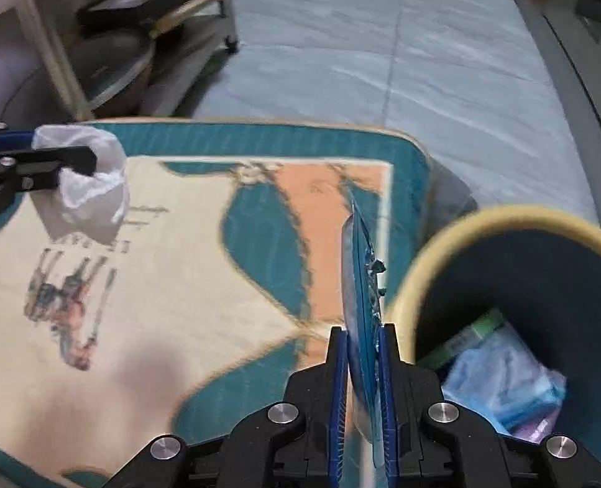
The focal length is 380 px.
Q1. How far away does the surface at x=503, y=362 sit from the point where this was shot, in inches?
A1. Roughly 14.0 inches from the viewpoint.

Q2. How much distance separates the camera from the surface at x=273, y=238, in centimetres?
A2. 32.0 centimetres.

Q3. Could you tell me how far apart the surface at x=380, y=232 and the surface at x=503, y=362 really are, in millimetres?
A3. I'd say 209 millimetres.

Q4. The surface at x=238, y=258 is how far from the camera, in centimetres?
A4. That's 31.4 centimetres.

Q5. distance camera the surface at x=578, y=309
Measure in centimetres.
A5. 30.1 centimetres or so.

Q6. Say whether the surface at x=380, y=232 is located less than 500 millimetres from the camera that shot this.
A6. yes

